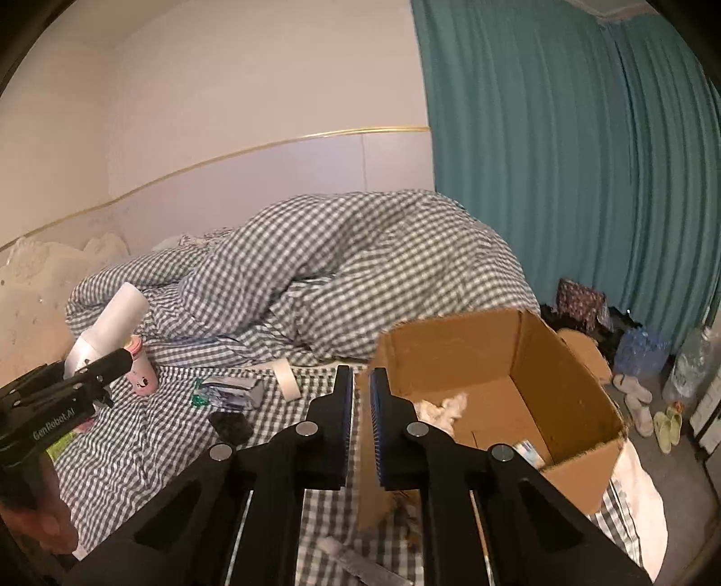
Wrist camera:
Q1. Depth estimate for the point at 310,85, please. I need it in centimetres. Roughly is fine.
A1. 102 centimetres.

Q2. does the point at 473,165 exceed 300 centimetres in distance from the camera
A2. no

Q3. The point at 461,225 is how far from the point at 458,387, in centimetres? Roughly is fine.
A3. I'd say 35 centimetres.

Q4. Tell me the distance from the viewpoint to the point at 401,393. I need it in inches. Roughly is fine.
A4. Estimated at 18 inches.

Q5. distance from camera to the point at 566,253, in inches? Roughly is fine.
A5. It's about 57 inches away.

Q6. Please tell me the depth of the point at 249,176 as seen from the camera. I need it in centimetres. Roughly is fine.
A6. Estimated at 122 centimetres.

